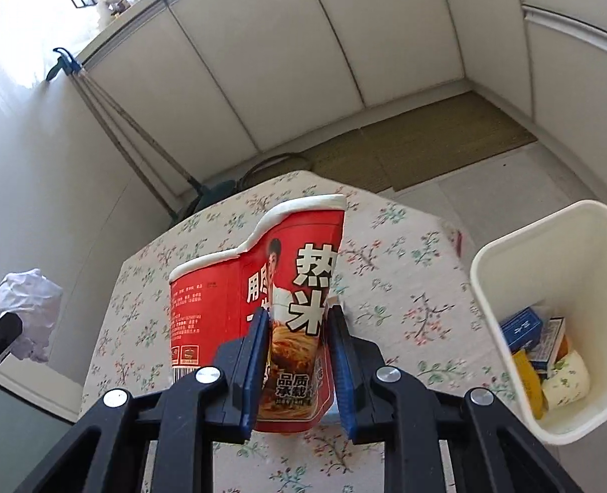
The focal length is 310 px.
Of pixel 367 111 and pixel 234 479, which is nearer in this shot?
pixel 234 479

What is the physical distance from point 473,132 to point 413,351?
811 mm

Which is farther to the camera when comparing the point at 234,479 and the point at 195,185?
the point at 195,185

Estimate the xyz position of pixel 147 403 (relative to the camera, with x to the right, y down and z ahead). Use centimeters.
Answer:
(-4.2, 4.3, 6.8)

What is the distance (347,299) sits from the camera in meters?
0.33

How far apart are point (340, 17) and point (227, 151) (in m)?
0.60

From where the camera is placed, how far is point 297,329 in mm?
99

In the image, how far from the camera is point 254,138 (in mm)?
1016

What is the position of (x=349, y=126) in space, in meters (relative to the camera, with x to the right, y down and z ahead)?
(0.165, -0.427, 1.034)

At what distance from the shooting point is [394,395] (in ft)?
0.23

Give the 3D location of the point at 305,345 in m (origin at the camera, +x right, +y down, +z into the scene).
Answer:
(0.001, 0.033, 0.099)

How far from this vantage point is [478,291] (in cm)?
26.4

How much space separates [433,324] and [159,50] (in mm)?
1007

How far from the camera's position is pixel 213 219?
1.731ft

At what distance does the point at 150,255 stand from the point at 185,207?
0.51 m

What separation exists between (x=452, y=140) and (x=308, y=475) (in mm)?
911

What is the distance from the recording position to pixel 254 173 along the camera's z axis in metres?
1.11

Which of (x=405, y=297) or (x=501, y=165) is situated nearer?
(x=405, y=297)

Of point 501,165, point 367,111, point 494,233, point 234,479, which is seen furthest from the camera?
point 367,111

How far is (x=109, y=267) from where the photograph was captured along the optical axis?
0.73 m

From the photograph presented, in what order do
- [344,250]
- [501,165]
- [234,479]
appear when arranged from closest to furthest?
[234,479] < [344,250] < [501,165]

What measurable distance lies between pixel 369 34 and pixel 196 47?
536 mm

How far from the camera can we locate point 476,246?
582 millimetres
